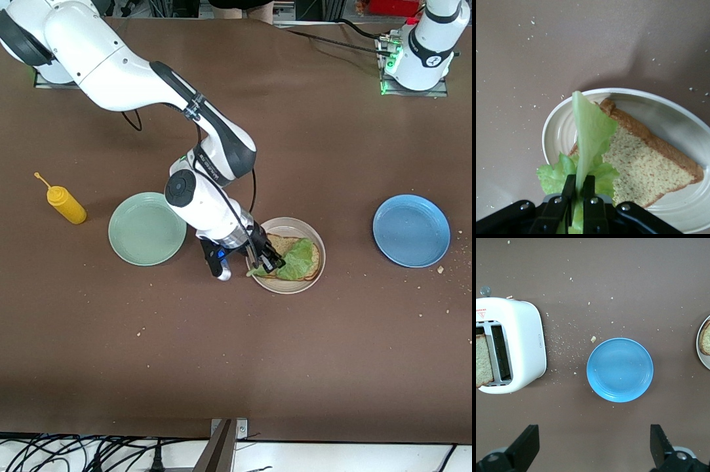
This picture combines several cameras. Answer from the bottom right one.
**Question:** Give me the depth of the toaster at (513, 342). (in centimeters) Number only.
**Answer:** 43.5

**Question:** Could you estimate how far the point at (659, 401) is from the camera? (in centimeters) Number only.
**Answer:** 58.3

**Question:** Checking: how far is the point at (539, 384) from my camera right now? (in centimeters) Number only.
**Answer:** 62.0

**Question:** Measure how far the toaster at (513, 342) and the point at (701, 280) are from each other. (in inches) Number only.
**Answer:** 20.5

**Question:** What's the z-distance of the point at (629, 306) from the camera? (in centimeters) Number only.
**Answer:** 54.5

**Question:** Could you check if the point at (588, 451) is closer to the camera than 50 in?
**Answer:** Yes.

